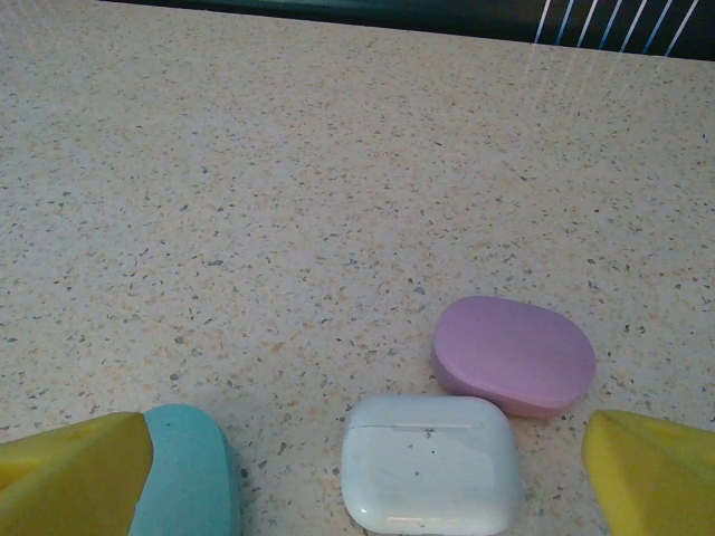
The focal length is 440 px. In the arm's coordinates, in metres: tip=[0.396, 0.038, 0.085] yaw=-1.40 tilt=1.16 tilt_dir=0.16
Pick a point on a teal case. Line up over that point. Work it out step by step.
Teal case: pixel (189, 480)
Spot straight below the gripper: (360, 499)
Gap right in the image ≈ -0.053 m
Gap up in the image ≈ 0.004 m
Image right, in the arm's axes = (cos(yaw), sin(yaw)) = (cos(-1.40), sin(-1.40)) = (0.170, -0.985)
Image up, in the arm's axes = (-sin(yaw), cos(yaw)) = (0.985, 0.170)
Move = gap right · image right + gap up · image up = -0.053 · (0.170, -0.985) + 0.004 · (0.985, 0.170) = (-0.005, 0.053) m
Target = tip + move = (0.396, 0.038) + (-0.005, 0.053) = (0.391, 0.091) m
Distance to move = √((-0.005)² + 0.053²) = 0.053 m
Lined up already (within 0.02 m)? 0.053 ≥ 0.02, so no
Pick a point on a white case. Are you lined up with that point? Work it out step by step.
White case: pixel (430, 463)
Spot straight below the gripper: (360, 499)
Gap right in the image ≈ 0.023 m
Gap up in the image ≈ 0.010 m
Image right, in the arm's axes = (cos(yaw), sin(yaw)) = (cos(-1.40), sin(-1.40)) = (0.170, -0.985)
Image up, in the arm's axes = (-sin(yaw), cos(yaw)) = (0.985, 0.170)
Move = gap right · image right + gap up · image up = 0.023 · (0.170, -0.985) + 0.010 · (0.985, 0.170) = (0.014, -0.021) m
Target = tip + move = (0.396, 0.038) + (0.014, -0.021) = (0.410, 0.017) m
Distance to move = √(0.014² + (-0.021)²) = 0.025 m
Lined up (within 0.02 m)? 0.025 ≥ 0.02, so no
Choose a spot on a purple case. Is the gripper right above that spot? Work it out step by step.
Purple case: pixel (514, 355)
Spot straight below the gripper: (360, 499)
Gap right in the image ≈ 0.057 m
Gap up in the image ≈ 0.047 m
Image right, in the arm's axes = (cos(yaw), sin(yaw)) = (cos(-1.40), sin(-1.40)) = (0.170, -0.985)
Image up, in the arm's axes = (-sin(yaw), cos(yaw)) = (0.985, 0.170)
Move = gap right · image right + gap up · image up = 0.057 · (0.170, -0.985) + 0.047 · (0.985, 0.170) = (0.056, -0.048) m
Target = tip + move = (0.396, 0.038) + (0.056, -0.048) = (0.452, -0.010) m
Distance to move = √(0.056² + (-0.048)²) = 0.074 m
Lined up (within 0.02 m)? 0.074 ≥ 0.02, so no
